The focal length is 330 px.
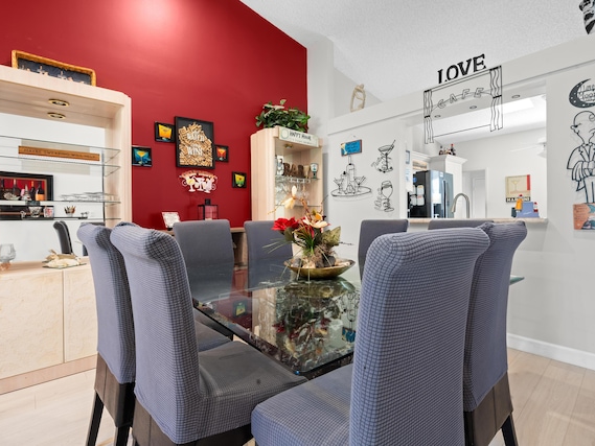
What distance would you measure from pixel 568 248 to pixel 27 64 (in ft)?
13.4

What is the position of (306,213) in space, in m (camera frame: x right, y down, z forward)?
(0.05, -0.05, 1.75)

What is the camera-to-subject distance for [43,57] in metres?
2.54

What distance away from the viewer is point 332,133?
4.20 metres

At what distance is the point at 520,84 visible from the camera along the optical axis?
2580 millimetres

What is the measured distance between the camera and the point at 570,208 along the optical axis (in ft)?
7.62

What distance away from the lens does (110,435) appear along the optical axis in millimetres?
1707

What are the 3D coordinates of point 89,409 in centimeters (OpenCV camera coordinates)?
(-119, 107, 195)

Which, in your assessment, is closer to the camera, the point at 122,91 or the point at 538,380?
the point at 538,380

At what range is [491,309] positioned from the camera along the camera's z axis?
40.6 inches

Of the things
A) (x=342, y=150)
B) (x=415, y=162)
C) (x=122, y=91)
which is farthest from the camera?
(x=415, y=162)

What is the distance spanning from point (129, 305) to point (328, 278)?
94 cm

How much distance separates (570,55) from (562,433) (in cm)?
244

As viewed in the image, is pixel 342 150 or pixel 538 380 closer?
pixel 538 380

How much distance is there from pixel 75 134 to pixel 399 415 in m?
3.03

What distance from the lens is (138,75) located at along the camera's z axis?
10.3 feet

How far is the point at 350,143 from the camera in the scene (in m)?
3.97

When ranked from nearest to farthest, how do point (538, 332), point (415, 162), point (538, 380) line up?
point (538, 380) → point (538, 332) → point (415, 162)

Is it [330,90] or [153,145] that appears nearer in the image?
[153,145]

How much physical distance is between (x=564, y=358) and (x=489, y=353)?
1.96m

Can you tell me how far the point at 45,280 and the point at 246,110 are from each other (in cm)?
258

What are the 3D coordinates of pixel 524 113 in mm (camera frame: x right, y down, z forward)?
(3571, -1724, 5105)

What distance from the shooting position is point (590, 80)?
222cm
